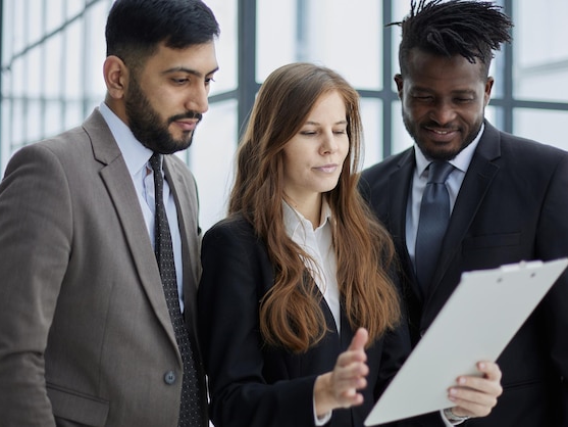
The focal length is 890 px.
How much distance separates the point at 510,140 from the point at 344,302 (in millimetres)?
744

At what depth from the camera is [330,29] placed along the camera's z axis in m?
4.57

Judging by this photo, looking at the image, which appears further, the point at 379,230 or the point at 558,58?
the point at 558,58

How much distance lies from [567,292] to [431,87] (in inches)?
26.3

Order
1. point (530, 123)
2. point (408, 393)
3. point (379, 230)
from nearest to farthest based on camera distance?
point (408, 393) → point (379, 230) → point (530, 123)

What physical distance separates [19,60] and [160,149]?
7.33 m

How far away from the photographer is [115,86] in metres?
2.14

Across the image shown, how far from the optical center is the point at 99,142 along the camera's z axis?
6.85 feet

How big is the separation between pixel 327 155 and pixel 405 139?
8.71 ft

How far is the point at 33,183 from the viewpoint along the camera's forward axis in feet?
6.22

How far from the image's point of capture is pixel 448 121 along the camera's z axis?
246cm

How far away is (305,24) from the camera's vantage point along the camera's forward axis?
177 inches

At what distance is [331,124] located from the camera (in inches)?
87.8

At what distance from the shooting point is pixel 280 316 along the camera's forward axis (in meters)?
2.09

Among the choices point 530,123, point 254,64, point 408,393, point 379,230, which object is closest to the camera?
point 408,393

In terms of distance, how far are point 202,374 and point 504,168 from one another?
1.01 metres

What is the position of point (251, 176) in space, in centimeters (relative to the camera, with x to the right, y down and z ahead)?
(-8, -10, 230)

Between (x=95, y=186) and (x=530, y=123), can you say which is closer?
(x=95, y=186)

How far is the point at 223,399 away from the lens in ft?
6.79

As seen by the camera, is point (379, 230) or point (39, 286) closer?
point (39, 286)

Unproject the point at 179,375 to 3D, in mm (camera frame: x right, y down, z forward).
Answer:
(-239, 372, 2047)

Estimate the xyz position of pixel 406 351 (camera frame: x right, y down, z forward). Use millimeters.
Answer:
(318, 359, 2300)

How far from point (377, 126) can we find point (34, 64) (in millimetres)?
5135
